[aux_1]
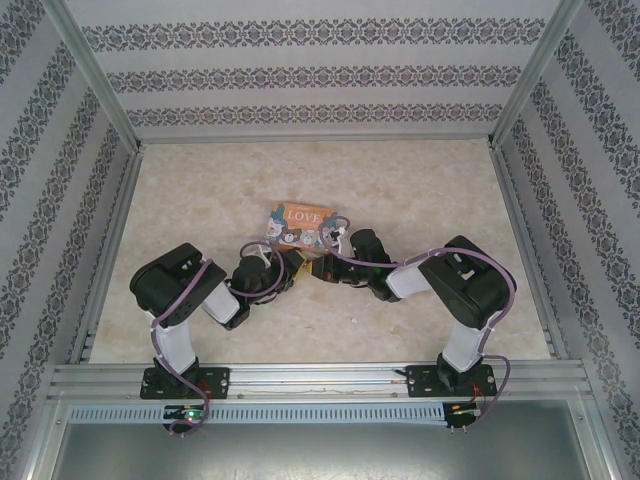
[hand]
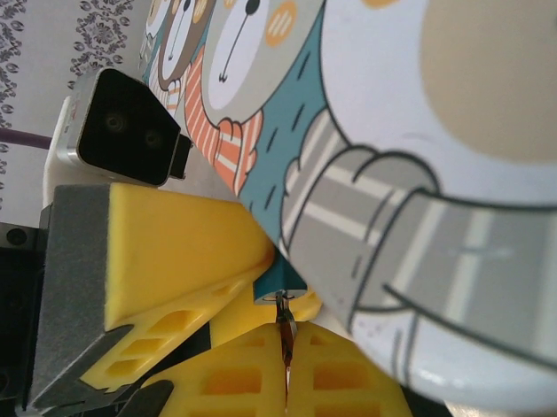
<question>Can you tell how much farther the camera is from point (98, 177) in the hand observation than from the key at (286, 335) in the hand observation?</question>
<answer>6.6 centimetres.</answer>
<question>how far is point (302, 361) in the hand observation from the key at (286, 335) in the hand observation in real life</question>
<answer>1.2 centimetres.</answer>
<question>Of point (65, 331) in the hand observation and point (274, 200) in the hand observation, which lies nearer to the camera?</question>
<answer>Point (274, 200) in the hand observation.</answer>
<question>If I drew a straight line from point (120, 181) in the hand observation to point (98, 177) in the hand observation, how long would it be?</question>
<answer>0.9 centimetres.</answer>
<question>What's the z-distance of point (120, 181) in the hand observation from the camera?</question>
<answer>15.2 centimetres.</answer>
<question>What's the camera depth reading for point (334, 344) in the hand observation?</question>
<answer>7.8 centimetres.</answer>
